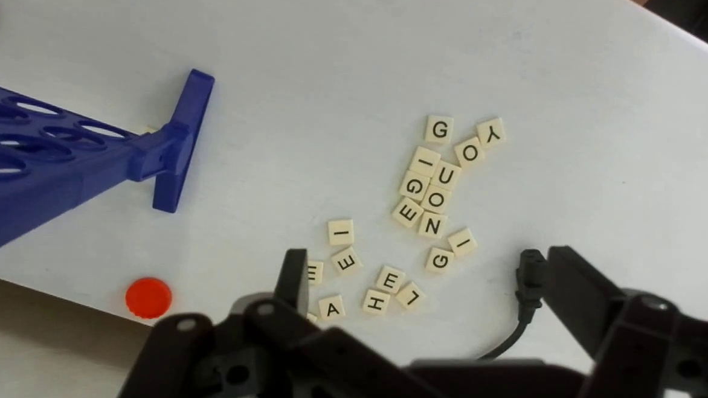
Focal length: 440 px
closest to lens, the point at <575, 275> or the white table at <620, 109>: the point at <575, 275>
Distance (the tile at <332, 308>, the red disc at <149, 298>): 139 millimeters
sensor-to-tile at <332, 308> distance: 348 millimeters
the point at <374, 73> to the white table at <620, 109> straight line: 183 millimeters
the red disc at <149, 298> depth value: 330 millimeters
